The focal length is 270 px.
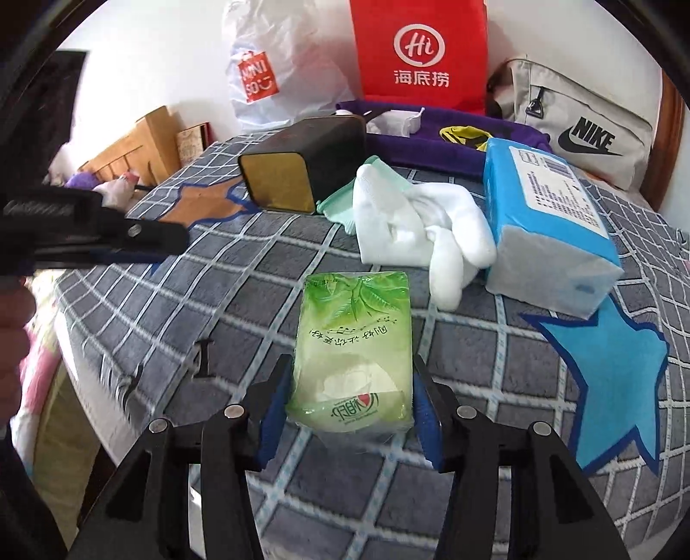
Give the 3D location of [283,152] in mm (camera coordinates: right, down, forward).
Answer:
(-54, -113, 186)

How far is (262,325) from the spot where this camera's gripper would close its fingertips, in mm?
64

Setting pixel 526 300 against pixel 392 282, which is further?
pixel 526 300

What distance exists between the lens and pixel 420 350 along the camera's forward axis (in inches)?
5.34

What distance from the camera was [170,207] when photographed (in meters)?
0.286

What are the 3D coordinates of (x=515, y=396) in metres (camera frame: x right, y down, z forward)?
(0.086, 0.054, 0.112)

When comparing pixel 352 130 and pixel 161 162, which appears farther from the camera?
pixel 161 162

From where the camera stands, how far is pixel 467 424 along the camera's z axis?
67mm

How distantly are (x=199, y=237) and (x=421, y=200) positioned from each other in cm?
20.4

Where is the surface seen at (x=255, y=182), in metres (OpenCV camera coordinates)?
(-0.090, -0.105, 0.224)

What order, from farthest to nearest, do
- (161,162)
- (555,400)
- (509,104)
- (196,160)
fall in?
(161,162), (196,160), (509,104), (555,400)

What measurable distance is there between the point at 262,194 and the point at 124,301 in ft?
0.570

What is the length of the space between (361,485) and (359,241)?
148 millimetres

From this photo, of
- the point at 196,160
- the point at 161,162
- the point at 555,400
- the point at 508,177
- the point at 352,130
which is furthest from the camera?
the point at 161,162

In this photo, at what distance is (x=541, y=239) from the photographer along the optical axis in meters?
0.111

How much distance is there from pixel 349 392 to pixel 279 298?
0.096m

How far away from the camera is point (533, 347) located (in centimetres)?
12.5

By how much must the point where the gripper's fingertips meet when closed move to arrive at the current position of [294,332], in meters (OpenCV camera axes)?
(-0.034, -0.014, 0.023)

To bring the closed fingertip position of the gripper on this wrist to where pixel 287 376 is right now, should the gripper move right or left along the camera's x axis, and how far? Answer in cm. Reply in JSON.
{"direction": "left", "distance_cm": 2.6}

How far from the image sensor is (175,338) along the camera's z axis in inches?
6.05

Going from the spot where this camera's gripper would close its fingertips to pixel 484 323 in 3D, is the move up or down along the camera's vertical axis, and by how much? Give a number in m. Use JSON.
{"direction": "up", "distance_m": 0.019}

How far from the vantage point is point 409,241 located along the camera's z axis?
0.165 meters

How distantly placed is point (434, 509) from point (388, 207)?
17.4 centimetres

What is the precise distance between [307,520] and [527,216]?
18.7 cm

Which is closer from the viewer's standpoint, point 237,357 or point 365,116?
point 237,357

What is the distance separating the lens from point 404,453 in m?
0.105

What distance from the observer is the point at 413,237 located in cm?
16.4
